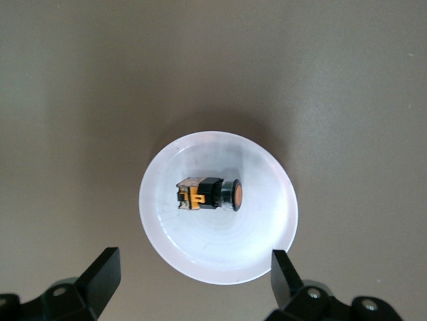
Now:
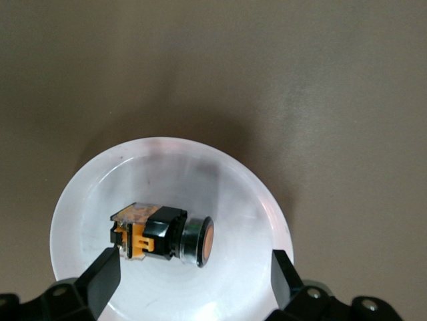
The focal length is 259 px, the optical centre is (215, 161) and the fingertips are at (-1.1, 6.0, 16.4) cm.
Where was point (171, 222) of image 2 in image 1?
[213, 184]
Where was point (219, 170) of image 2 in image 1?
[242, 149]
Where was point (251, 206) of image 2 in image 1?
[266, 172]
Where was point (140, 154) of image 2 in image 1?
[189, 144]
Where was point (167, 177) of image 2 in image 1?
[208, 158]
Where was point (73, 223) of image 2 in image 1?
[152, 195]
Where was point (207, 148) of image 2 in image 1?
[233, 135]
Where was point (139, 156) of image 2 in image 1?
[188, 146]
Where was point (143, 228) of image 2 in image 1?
[196, 189]
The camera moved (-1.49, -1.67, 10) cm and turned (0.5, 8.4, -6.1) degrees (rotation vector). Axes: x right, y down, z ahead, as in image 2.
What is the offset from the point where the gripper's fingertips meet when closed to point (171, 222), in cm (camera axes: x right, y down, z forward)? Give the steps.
Same point in image 1: (213, 184)
Lens distortion: small
Corrected for the turn = (213, 184) rotated by (-0.5, -8.4, 6.1) degrees = (172, 184)
Shift in y = 184 - 222 = -38 px
Pixels from centre = 184 - 161 = 23 px
Depth = (focal length * move down - pixels from centre * move ahead) / shift = (259 * (-1.67) - 23 * 10) / (-38) = (-432.53 - 230) / (-38) = -662.53 / (-38) = 17.4 cm
Right of the camera = (x - centre x) * depth / focal length = (171 - 215) * 17.4 / 259 = -3.0 cm
Down from the camera = (y - centre y) * depth / focal length = (222 - 161) * 17.4 / 259 = 4.1 cm
From the fingertips = (right, down, depth) - fingertips = (-3.0, 4.1, 17.4) - (-1.1, 6.0, 16.4) = (-1.9, -1.9, 1.0) cm
Would the fingertips close on that exact spot? maybe
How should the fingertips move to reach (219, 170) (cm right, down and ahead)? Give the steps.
Same point in image 1: (242, 149)
Lens distortion: small
Corrected for the turn = (242, 149) rotated by (-0.5, -8.4, 6.1) degrees = (205, 152)
Shift in y = 152 - 170 = -18 px
Pixels from centre = 152 - 161 = -9 px
Depth = (focal length * move down - pixels from centre * move ahead) / shift = (259 * (-1.67) - (-9) * 10) / (-18) = (-432.53 - (-90)) / (-18) = -342.53 / (-18) = 19.0 cm
Right of the camera = (x - centre x) * depth / focal length = (219 - 215) * 19.0 / 259 = 0.3 cm
Down from the camera = (y - centre y) * depth / focal length = (170 - 161) * 19.0 / 259 = 0.7 cm
From the fingertips = (right, down, depth) - fingertips = (0.3, 0.7, 19.0) - (-1.1, 6.0, 16.4) = (1.4, -5.3, 2.6) cm
Would the fingertips close on that exact spot? no
